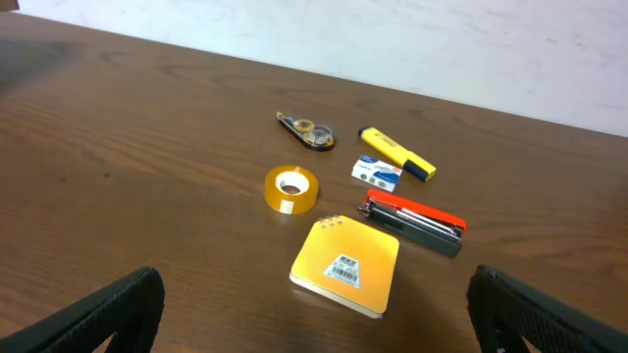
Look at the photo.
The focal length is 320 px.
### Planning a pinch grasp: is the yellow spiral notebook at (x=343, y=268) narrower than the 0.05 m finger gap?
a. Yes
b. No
b.

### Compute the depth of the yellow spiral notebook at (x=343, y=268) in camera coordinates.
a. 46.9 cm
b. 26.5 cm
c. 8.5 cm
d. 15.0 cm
b.

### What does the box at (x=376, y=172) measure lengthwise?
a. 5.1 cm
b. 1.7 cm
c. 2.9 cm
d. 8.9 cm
a.

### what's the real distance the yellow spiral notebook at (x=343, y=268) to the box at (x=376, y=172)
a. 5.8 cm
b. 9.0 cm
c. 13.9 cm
c.

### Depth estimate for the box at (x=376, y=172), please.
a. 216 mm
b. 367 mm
b.

